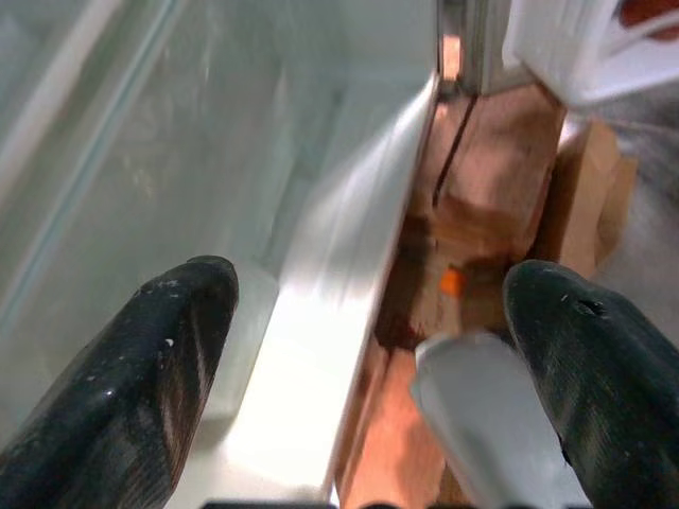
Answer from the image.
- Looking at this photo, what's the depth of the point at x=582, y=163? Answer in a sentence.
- The depth of the point at x=582, y=163 is 54.5 cm.
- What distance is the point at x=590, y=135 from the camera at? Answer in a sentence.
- The point at x=590, y=135 lies at roughly 55.9 cm from the camera.
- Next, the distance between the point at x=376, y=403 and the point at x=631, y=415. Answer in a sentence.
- Measured in 3D, the distance from the point at x=376, y=403 to the point at x=631, y=415 is 45.6 cm.
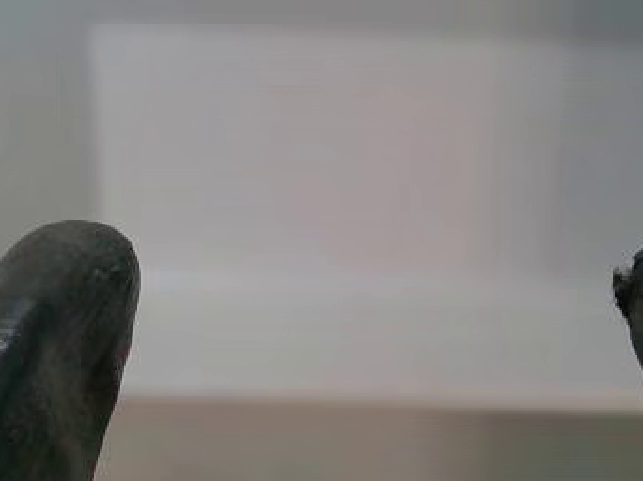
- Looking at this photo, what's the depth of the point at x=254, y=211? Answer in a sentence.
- The depth of the point at x=254, y=211 is 27.5 cm.
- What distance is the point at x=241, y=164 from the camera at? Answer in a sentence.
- The point at x=241, y=164 lies at roughly 27.1 cm from the camera.
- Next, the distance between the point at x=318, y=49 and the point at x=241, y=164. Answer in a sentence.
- Measured in 3D, the distance from the point at x=318, y=49 to the point at x=241, y=164 is 4.9 cm.
